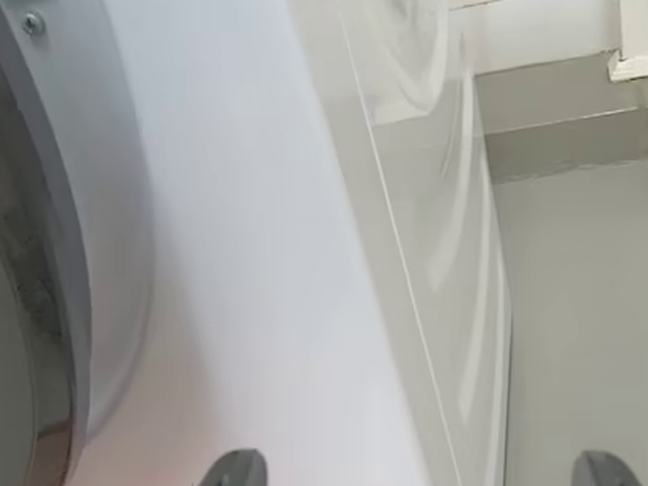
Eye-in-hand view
What is the depth value of the spot at pixel column 611, row 195 in centimetres? Tell me briefly. Somewhere near 94.7cm.
Is the big white washing machine @ column 271, row 257 or is the spot at pixel column 224, row 29 the farther one from the camera? Tell me briefly. The big white washing machine @ column 271, row 257, by depth.
Now find how far the spot at pixel column 488, row 272 is from the spot at pixel column 224, row 29. (Unit: centimetres) Tell me briefly. approx 40.9cm
